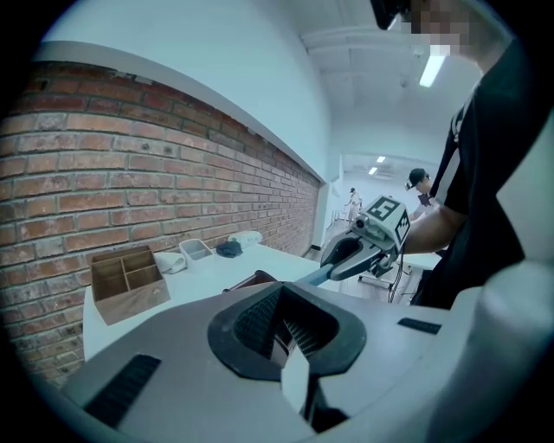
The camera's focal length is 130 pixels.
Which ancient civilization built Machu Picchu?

Machu Picchu was built by the Inca civilization in the 15th century.

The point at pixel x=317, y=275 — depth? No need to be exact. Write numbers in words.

twenty centimetres

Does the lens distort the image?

Yes, it's a wide fisheye view with curved lines and dark corners.

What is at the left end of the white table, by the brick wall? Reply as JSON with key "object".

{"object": "brown box with compartments"}

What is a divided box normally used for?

It is normally used for storing and sorting small items.

